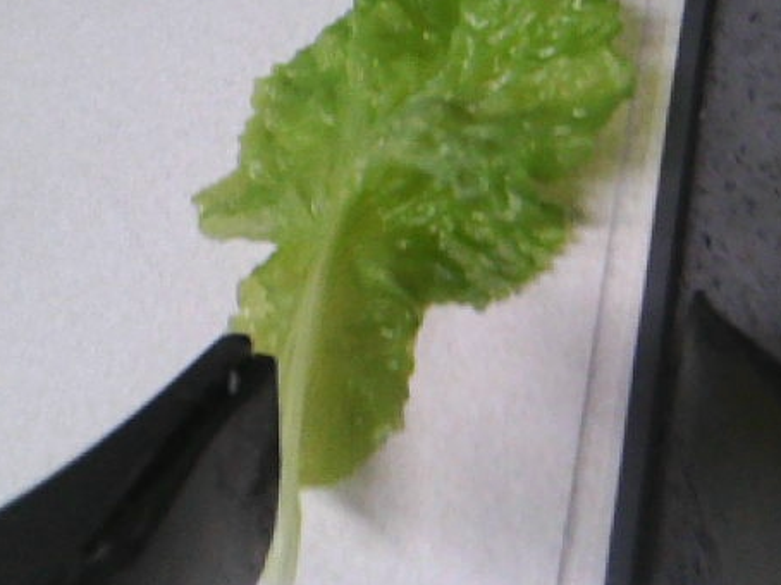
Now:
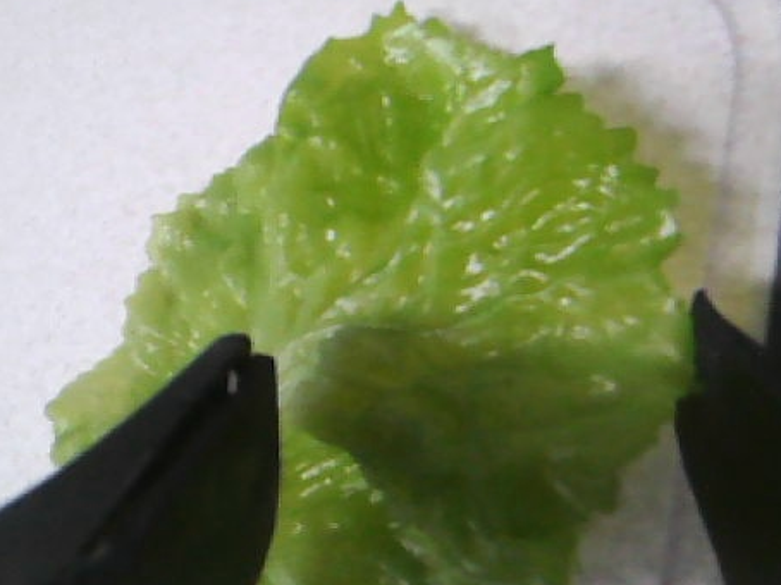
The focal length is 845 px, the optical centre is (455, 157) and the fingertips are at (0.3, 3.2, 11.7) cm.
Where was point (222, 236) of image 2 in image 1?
[308, 87]
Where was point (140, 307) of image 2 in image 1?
[248, 140]
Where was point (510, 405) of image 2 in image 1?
[521, 132]
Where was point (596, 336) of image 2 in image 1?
[573, 89]
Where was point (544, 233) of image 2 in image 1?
[540, 39]
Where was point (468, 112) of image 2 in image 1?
out of view
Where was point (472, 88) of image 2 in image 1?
out of view
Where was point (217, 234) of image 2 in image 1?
[303, 87]
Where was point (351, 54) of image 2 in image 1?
out of view
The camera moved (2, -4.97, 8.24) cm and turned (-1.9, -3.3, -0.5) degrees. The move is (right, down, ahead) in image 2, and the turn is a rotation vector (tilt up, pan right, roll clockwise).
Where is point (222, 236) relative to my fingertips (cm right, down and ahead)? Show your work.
In image 1: (308, 87)
Lens distortion: small
With the camera's turn undone = (308, 87) rotated by (1.9, 3.3, 0.5) degrees = (358, 58)
Parallax in y = 58 − 236 = -178 px
Pixels from centre = 58 − 157 = -99 px
Depth = (focal length × move down − pixels from centre × move ahead) ÷ parallax = (845 × (-4.97) − (-99) × 8.24) ÷ (-178) = (-4199.65 − (-815.76)) ÷ (-178) = -3383.89 ÷ (-178) = 19.0 cm
Right of the camera = (x − centre x) × depth ÷ focal length = (222 − 455) × 19.0 ÷ 845 = -5.2 cm
Down from the camera = (y − centre y) × depth ÷ focal length = (236 − 157) × 19.0 ÷ 845 = 1.8 cm
Offset = (right, down, depth) − fingertips = (-5.2, 1.8, 19.0) − (0.3, 3.2, 11.7) = (-5.5, -1.4, 7.3) cm
Between the fingers? no
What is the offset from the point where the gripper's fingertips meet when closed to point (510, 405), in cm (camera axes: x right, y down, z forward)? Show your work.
In image 1: (521, 132)
Lens distortion: small
With the camera's turn undone = (521, 132) rotated by (1.9, 3.3, 0.5) degrees = (571, 104)
Parallax in y = 104 − 405 = -301 px
Pixels from centre = 104 − 157 = -53 px
Depth = (focal length × move down − pixels from centre × move ahead) ÷ parallax = (845 × (-4.97) − (-53) × 8.24) ÷ (-301) = (-4199.65 − (-436.72)) ÷ (-301) = -3762.93 ÷ (-301) = 12.5 cm
Right of the camera = (x − centre x) × depth ÷ focal length = (510 − 455) × 12.5 ÷ 845 = 0.8 cm
Down from the camera = (y − centre y) × depth ÷ focal length = (405 − 157) × 12.5 ÷ 845 = 3.7 cm
Offset = (right, down, depth) − fingertips = (0.8, 3.7, 12.5) − (0.3, 3.2, 11.7) = (0.5, 0.5, 0.8) cm
Between the fingers? maybe
